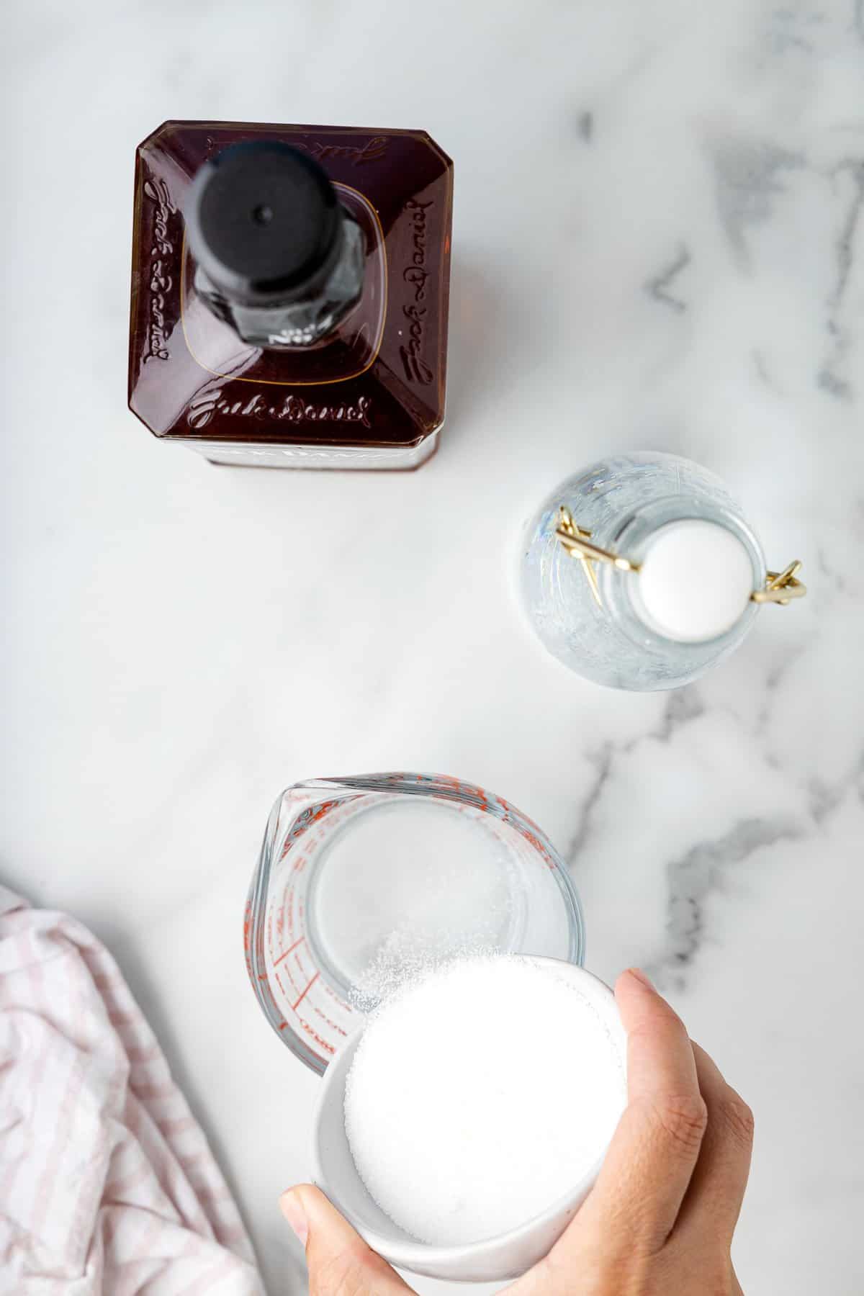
The white ceramic lid seen at column 693, row 581 measures 2.8 cm across.
The black bottle cap seen at column 263, row 223 is approximately 3.4 cm in width.
The breadth of the white bowl seen at column 395, row 1238 is about 7.1 cm.
The white bowl seen at column 395, row 1238 appears at a camera distance of 35.6 cm.
Of the pair the glass measuring cup seen at column 392, row 897 and the white ceramic lid seen at column 693, row 581, the one farther out is the glass measuring cup.
Looking through the camera, the black bottle cap seen at column 263, row 223 is about 31.4 cm away.
